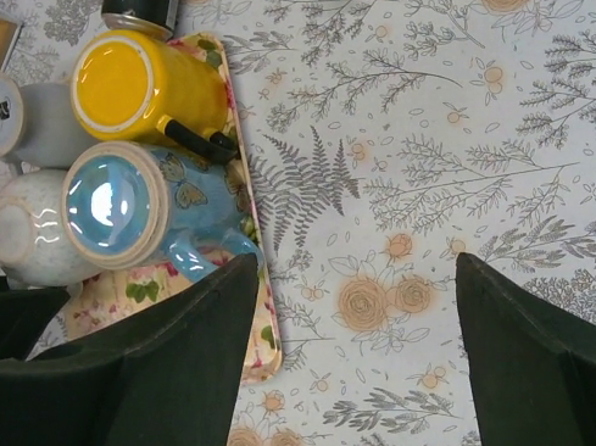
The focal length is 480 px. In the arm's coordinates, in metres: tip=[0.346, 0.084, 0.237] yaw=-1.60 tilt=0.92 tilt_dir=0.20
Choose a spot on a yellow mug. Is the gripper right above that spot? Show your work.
Yellow mug: at (141, 92)
Where the gripper would land: (441, 231)
Gap right in the image ≈ -0.196 m
Gap up in the image ≈ 0.097 m
Image right, in the arm's axes = (cos(yaw), sin(yaw)) = (cos(-1.60), sin(-1.60)) = (-0.029, -1.000)
Image up, in the arm's axes = (-sin(yaw), cos(yaw)) = (1.000, -0.029)
Move = gap right × image right + gap up × image up = -0.196 × (-0.029, -1.000) + 0.097 × (1.000, -0.029) = (0.103, 0.193) m
New position = tip + move = (0.346, 0.084) + (0.103, 0.193) = (0.449, 0.277) m
Length of the move = √(0.103² + 0.193²) = 0.219 m
Lined up (within 0.02 m)? 0.219 ≥ 0.02, so no
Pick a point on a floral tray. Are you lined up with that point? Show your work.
Floral tray: at (111, 296)
Where the gripper would land: (441, 231)
Gap right in the image ≈ -0.303 m
Gap up in the image ≈ -0.067 m
Image right, in the arm's axes = (cos(yaw), sin(yaw)) = (cos(-1.60), sin(-1.60)) = (-0.029, -1.000)
Image up, in the arm's axes = (-sin(yaw), cos(yaw)) = (1.000, -0.029)
Move = gap right × image right + gap up × image up = -0.303 × (-0.029, -1.000) + (-0.067) × (1.000, -0.029) = (-0.058, 0.305) m
New position = tip + move = (0.346, 0.084) + (-0.058, 0.305) = (0.288, 0.389) m
Length of the move = √((-0.058)² + 0.305²) = 0.310 m
Lined up (within 0.02 m)? 0.310 ≥ 0.02, so no
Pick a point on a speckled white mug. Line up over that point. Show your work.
Speckled white mug: at (33, 250)
Where the gripper would land: (441, 231)
Gap right in the image ≈ -0.294 m
Gap up in the image ≈ -0.017 m
Image right, in the arm's axes = (cos(yaw), sin(yaw)) = (cos(-1.60), sin(-1.60)) = (-0.029, -1.000)
Image up, in the arm's axes = (-sin(yaw), cos(yaw)) = (1.000, -0.029)
Move = gap right × image right + gap up × image up = -0.294 × (-0.029, -1.000) + (-0.017) × (1.000, -0.029) = (-0.008, 0.294) m
New position = tip + move = (0.346, 0.084) + (-0.008, 0.294) = (0.338, 0.378) m
Length of the move = √((-0.008)² + 0.294²) = 0.294 m
Lined up before moving (within 0.02 m)? 0.294 ≥ 0.02, so no
